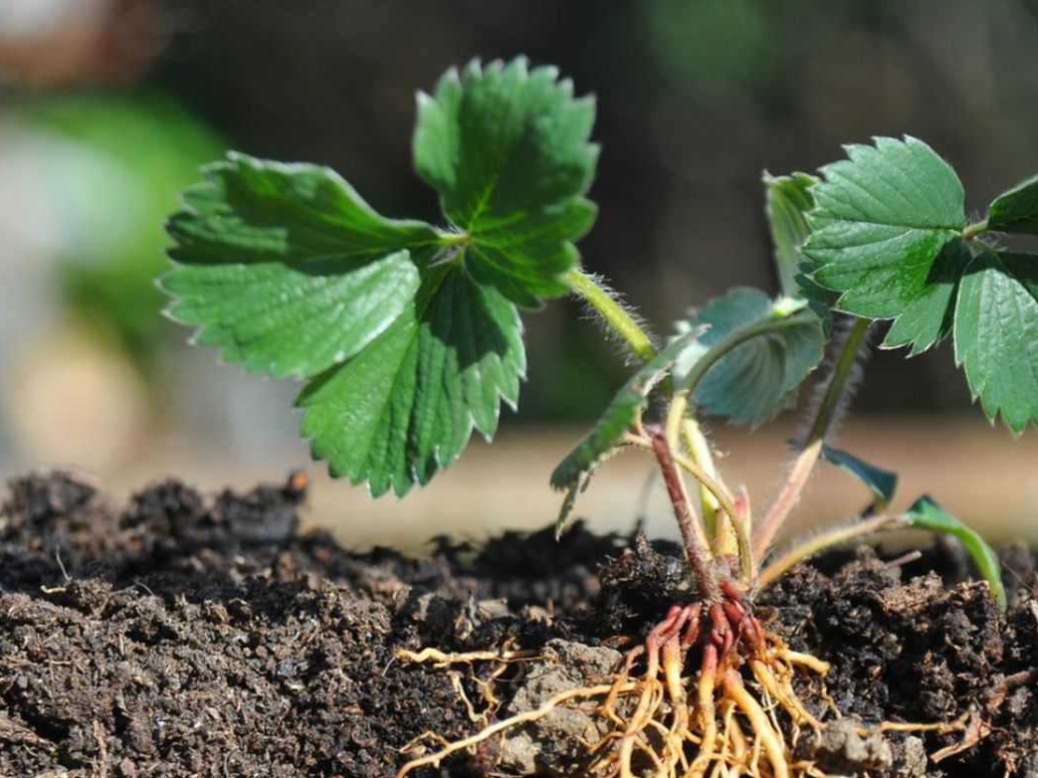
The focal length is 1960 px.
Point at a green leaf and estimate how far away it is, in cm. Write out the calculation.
Position in the image: (287, 265)
Edges: (170, 250), (417, 286)
Apparent span = sqrt((417 - 170)^2 + (286 - 250)^2) = 250 px
Physical span: about 3.8 cm
Depth = focal length * physical span / apparent span = 1960 * 3.8 / 250 = 29.8 cm
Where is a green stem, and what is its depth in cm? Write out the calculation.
Position in the image: (646, 353)
Edges: (575, 267), (713, 531)
Apparent span = sqrt((713 - 575)^2 + (531 - 267)^2) = 298 px
Physical span: about 4.7 cm
Depth = focal length * physical span / apparent span = 1960 * 4.7 / 298 = 30.9 cm
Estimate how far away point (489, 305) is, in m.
0.299
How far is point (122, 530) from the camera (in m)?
0.376
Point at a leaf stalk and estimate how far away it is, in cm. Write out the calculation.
Position in the image: (809, 445)
Edges: (755, 562), (868, 319)
Apparent span = sqrt((868 - 755)^2 + (562 - 319)^2) = 268 px
Physical span: about 4.4 cm
Depth = focal length * physical span / apparent span = 1960 * 4.4 / 268 = 32.2 cm
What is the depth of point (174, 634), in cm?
30.9
